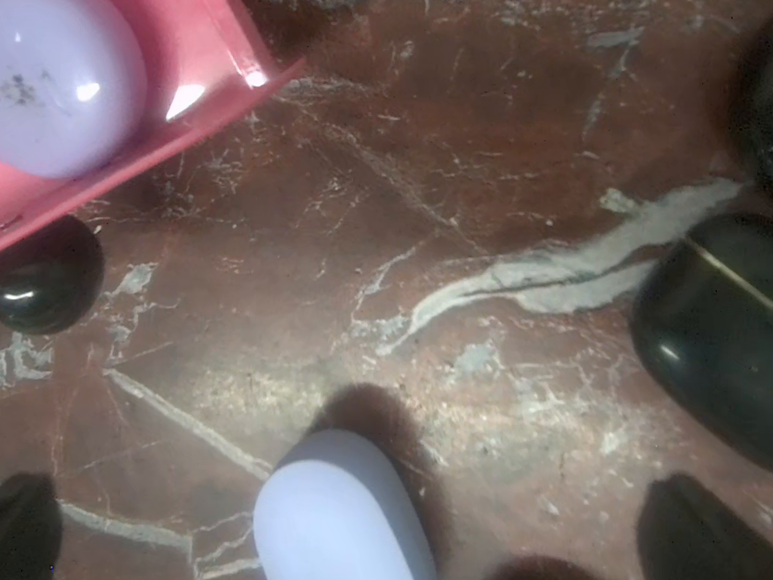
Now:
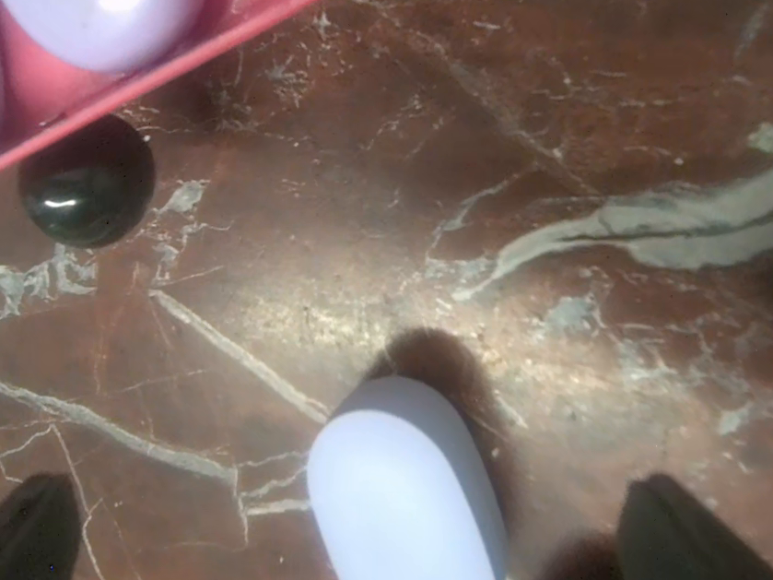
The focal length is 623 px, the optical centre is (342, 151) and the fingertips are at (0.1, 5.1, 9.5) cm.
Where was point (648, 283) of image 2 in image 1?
[535, 327]
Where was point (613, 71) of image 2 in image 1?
[491, 151]
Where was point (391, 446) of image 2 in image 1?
[328, 492]
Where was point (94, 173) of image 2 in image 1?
[48, 268]
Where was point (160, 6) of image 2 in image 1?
[105, 122]
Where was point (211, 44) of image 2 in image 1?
[151, 154]
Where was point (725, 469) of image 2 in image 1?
[612, 485]
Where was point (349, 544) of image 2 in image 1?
out of view
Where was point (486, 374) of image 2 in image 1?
[409, 420]
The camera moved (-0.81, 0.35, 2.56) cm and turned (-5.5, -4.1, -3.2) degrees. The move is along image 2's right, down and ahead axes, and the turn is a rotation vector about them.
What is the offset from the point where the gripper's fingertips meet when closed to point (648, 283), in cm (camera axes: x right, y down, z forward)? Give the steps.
In image 1: (535, 327)
Lens distortion: small
Corrected for the turn = (535, 327) rotated by (5.5, 4.1, 3.2) degrees = (571, 279)
Shift in x = 571 - 648 = -77 px
Pixels from centre = 571 - 342 = 229 px
Depth = (focal length * move right - pixels from centre * move ahead) / shift = (623 * (-0.81) - 229 * 2.56) / (-77) = (-504.63 - 586.24) / (-77) = -1090.87 / (-77) = 14.2 cm
Right of the camera ≈ 7.0 cm
Down from the camera ≈ 2.8 cm
Offset = (right, down, depth) - fingertips = (7.0, 2.8, 14.2) - (0.1, 5.1, 9.5) = (6.9, -2.3, 4.7) cm
Is that point where the fingertips would close? no
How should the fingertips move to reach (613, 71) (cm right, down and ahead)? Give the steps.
In image 1: (491, 151)
Lens distortion: small
Corrected for the turn = (491, 151) rotated by (5.5, 4.1, 3.2) degrees = (541, 100)
Shift in x = 541 - 613 = -72 px
Pixels from centre = 541 - 342 = 199 px
Depth = (focal length * move right - pixels from centre * move ahead) / shift = (623 * (-0.81) - 199 * 2.56) / (-72) = (-504.63 - 509.44) / (-72) = -1014.07 / (-72) = 14.1 cm
Right of the camera = (x - centre x) * depth / focal length = (613 - 342) * 14.1 / 623 = 6.1 cm
Down from the camera = (y - centre y) * depth / focal length = (71 - 151) * 14.1 / 623 = -1.8 cm
Offset = (right, down, depth) - fingertips = (6.1, -1.8, 14.1) - (0.1, 5.1, 9.5) = (6.0, -6.9, 4.6) cm
Is that point where the fingertips would close? no
